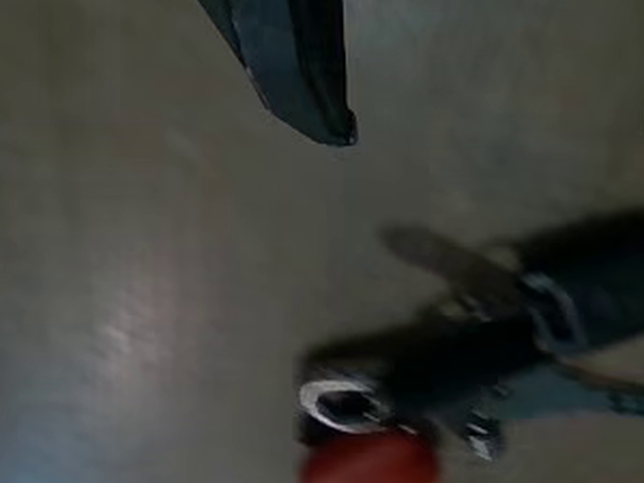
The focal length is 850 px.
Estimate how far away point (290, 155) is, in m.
0.16
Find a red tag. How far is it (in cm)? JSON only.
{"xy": [389, 469], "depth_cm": 23.0}
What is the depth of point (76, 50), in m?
0.14
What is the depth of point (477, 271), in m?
0.19
